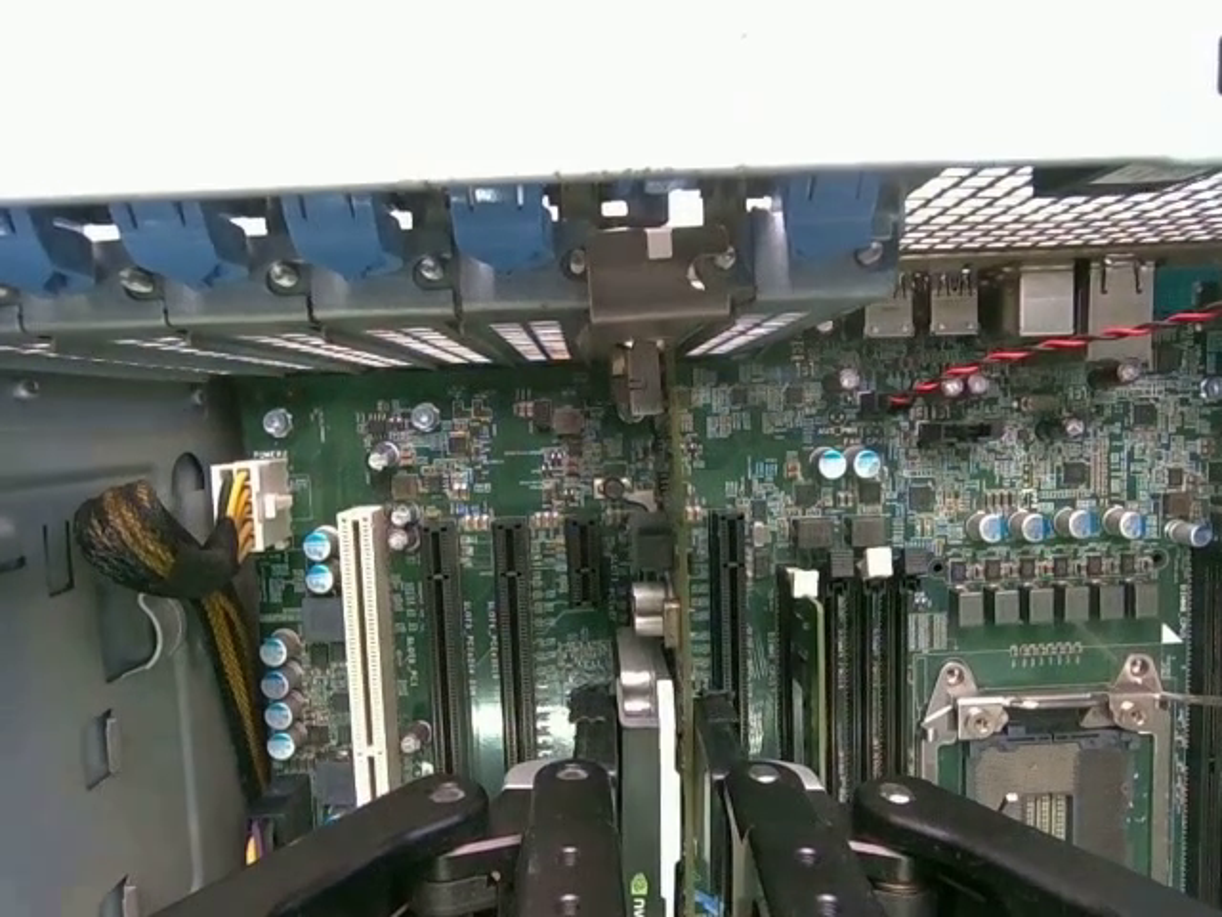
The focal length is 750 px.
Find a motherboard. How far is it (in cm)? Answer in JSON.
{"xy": [518, 478], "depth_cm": 21.5}
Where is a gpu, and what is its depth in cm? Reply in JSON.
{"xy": [646, 719], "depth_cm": 14.6}
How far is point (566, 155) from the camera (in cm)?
6.3
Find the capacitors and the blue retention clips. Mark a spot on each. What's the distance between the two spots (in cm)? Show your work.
Capacitors: pixel (289, 679), depth: about 21.1 cm
Blue retention clips: pixel (344, 230), depth: about 9.1 cm
Difference across the image: about 10.6 cm
Depth difference = 21.1 - 9.1 = 12.0 cm
Distance = sqrt(difference across the image^2 + depth difference^2) = sqrt(10.6^2 + 12.0^2) = 16.0 cm
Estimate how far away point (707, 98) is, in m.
0.063
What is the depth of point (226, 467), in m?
0.191
